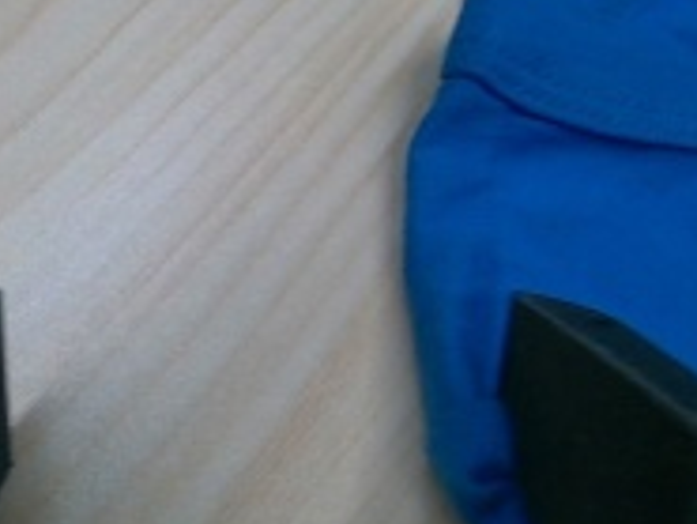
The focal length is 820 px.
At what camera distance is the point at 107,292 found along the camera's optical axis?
0.11 meters

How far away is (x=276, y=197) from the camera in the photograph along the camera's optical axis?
0.13 meters

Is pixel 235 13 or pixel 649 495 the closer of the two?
pixel 649 495

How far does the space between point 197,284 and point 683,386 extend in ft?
0.21

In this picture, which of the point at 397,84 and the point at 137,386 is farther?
the point at 397,84

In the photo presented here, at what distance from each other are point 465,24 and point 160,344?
75 millimetres

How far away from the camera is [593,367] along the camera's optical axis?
8.4 cm

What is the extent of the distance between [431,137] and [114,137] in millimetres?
50

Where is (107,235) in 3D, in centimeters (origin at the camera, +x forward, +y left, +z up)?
(12.0, 3.6, 0.4)

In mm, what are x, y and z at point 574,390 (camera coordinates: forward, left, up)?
(87, -22, -13)

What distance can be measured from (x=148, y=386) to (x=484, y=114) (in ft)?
0.21

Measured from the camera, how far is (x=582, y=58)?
0.15m

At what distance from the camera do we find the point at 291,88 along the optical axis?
143 millimetres

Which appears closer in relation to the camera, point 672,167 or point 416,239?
point 416,239

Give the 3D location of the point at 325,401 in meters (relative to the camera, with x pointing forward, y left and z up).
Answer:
(0.112, 0.003, -0.019)

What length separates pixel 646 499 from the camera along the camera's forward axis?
76 millimetres

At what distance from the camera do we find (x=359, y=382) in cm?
11.5

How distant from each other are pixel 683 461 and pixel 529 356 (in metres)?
0.03

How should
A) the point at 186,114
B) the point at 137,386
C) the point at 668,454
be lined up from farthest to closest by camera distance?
the point at 186,114, the point at 137,386, the point at 668,454

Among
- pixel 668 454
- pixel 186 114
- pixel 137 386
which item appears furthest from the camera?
pixel 186 114

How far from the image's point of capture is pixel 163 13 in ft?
0.49

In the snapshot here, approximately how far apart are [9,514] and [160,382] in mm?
26

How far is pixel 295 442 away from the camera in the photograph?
108 mm
